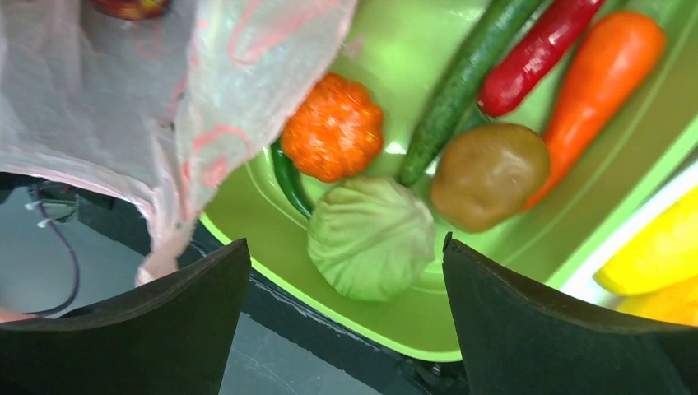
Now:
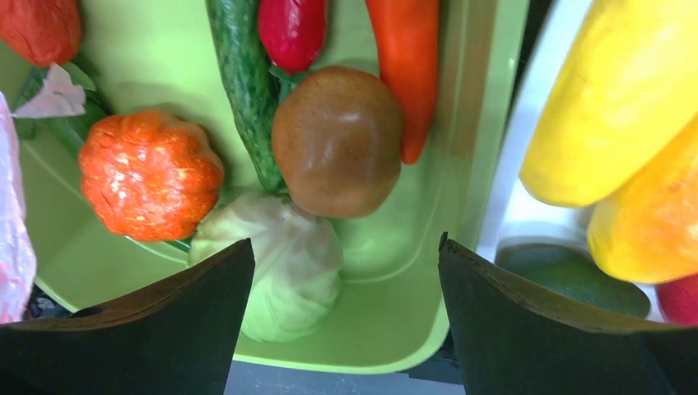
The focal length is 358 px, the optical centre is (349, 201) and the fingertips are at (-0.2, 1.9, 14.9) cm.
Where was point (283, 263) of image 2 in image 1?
[411, 235]
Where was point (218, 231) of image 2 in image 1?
[369, 189]
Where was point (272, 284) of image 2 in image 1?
[395, 247]
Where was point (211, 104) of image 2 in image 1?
[395, 102]
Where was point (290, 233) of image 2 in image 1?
[421, 217]
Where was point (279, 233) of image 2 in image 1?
[414, 213]
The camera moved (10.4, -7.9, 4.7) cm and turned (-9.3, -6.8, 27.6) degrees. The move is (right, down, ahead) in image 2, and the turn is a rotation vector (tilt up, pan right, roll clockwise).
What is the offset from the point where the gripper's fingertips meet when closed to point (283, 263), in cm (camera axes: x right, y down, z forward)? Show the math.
Same point in image 1: (411, 235)
Lens distortion: small
With the camera's turn undone = (411, 235) rotated by (9.3, 6.8, -27.6) degrees = (450, 135)
Disparity in x = 450 - 283 = 167 px
Pixels from centre = 450 - 349 = 101 px
Depth = (focal length × move right - pixels from centre × move ahead) / disparity = (358 × 10.4 - 101 × 4.7) / 167 = (3723.2 - 474.7) / 167 = 3248.5 / 167 = 19.5 cm
Right of the camera = (x - centre x) × depth / focal length = (283 - 349) × 19.5 / 358 = -3.6 cm
Down from the camera = (y - centre y) × depth / focal length = (263 - 201) × 19.5 / 358 = 3.4 cm
Offset = (right, down, depth) - fingertips = (-3.6, 3.4, 19.5) - (-0.2, 1.9, 14.9) = (-3.4, 1.5, 4.6) cm
Between the fingers? no
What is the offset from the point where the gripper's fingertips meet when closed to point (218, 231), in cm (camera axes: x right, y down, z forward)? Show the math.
Same point in image 1: (369, 189)
Lens distortion: small
With the camera's turn undone = (369, 189) rotated by (9.3, 6.8, -27.6) degrees = (389, 113)
Disparity in x = 389 - 218 = 171 px
Pixels from centre = 389 - 349 = 40 px
Depth = (focal length × move right - pixels from centre × move ahead) / disparity = (358 × 10.4 - 40 × 4.7) / 171 = (3723.2 - 188) / 171 = 3535.2 / 171 = 20.7 cm
Right of the camera = (x - centre x) × depth / focal length = (218 - 349) × 20.7 / 358 = -7.6 cm
Down from the camera = (y - centre y) × depth / focal length = (231 - 201) × 20.7 / 358 = 1.7 cm
Offset = (right, down, depth) - fingertips = (-7.6, 1.7, 20.7) - (-0.2, 1.9, 14.9) = (-7.4, -0.2, 5.8) cm
Between the fingers? no
